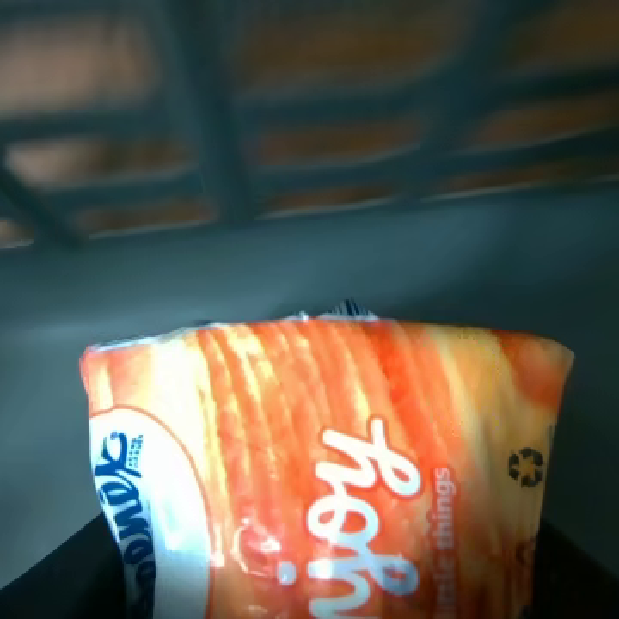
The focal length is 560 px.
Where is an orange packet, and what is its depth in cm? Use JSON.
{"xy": [322, 446], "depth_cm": 6.5}
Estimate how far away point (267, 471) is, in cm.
6.4
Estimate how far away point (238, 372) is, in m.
0.068
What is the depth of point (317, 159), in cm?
11.6
